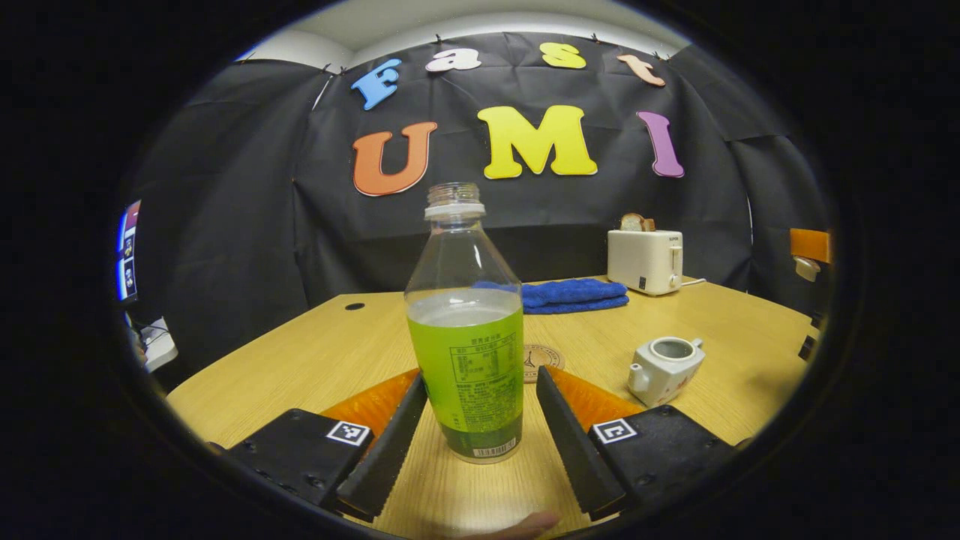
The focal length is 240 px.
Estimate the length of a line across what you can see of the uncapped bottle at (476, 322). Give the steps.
Physical size ≈ 5.8 cm
Endpoints: (409, 328), (522, 319)
Size in pixels = √((522 - 409)² + (328 - 319)²) = 113 px
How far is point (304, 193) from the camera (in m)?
0.635
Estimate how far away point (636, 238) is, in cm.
44.7
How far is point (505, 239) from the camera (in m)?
0.622
